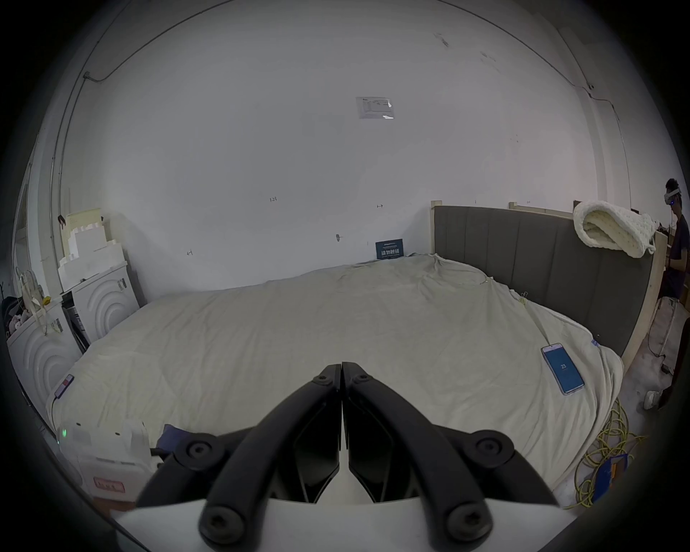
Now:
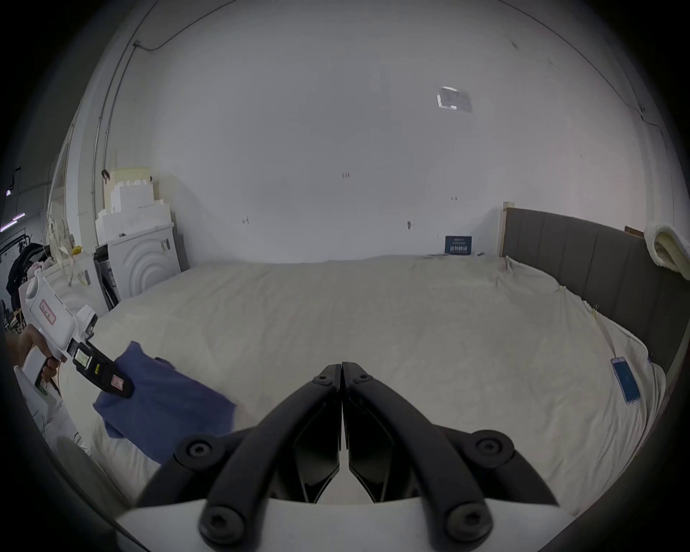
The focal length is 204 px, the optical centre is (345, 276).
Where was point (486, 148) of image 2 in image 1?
[410, 151]
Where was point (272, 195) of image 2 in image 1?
[209, 226]
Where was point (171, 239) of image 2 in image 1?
[127, 278]
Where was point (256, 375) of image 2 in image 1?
[198, 392]
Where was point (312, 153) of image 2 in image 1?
[241, 182]
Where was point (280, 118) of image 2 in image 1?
[210, 150]
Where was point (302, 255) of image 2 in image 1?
[244, 279]
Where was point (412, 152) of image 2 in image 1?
[333, 167]
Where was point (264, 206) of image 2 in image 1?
[204, 237]
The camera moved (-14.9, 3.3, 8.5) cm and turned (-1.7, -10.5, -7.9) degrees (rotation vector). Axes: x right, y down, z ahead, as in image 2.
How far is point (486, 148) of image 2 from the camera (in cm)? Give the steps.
In image 1: (410, 151)
Lens distortion: too large to triangulate
Estimated depth: about 86.1 cm
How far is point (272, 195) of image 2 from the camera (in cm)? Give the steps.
In image 1: (209, 226)
Lens distortion: too large to triangulate
Estimated depth: about 107.8 cm
